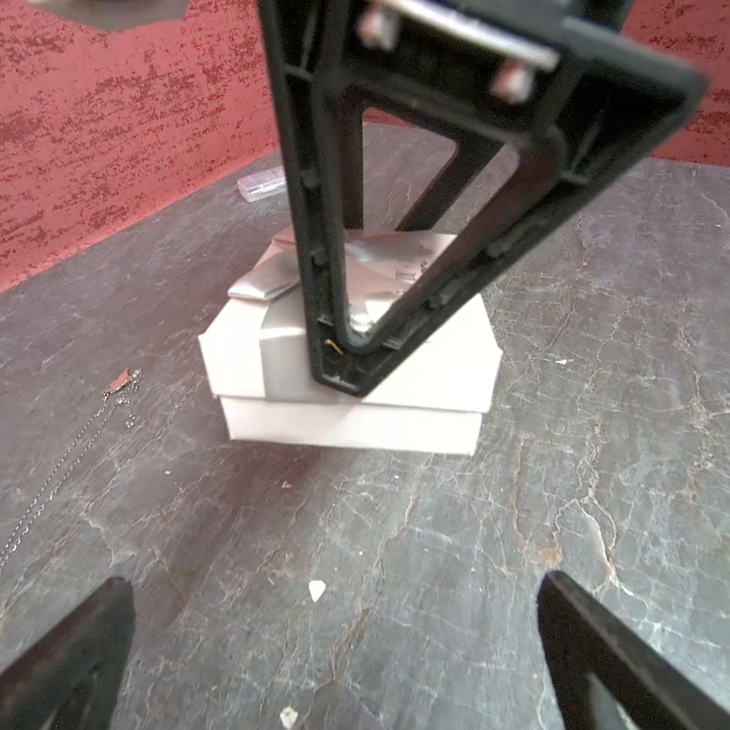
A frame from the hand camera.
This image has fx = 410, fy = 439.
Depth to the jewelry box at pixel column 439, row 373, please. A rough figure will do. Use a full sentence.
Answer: The jewelry box at pixel column 439, row 373 sits 10 cm from the camera.
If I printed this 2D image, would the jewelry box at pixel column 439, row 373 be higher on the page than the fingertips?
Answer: Yes.
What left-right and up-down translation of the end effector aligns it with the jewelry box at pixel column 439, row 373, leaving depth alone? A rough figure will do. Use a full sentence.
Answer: For the TCP to aim directly at the jewelry box at pixel column 439, row 373, the required in-plane correction is 2 cm to the right and 4 cm up.
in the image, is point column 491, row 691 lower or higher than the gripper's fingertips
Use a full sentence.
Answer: Point column 491, row 691 is lower in the image.
